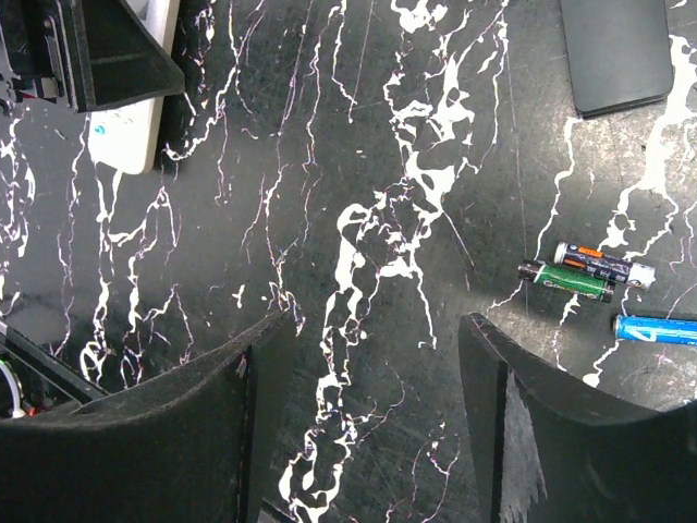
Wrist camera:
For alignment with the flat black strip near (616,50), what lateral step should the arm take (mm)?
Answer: 103 mm to the right.
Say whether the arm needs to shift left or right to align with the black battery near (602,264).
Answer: Right.
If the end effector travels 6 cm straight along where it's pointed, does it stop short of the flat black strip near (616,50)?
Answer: Yes.
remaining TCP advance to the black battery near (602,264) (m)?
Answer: 0.051 m.
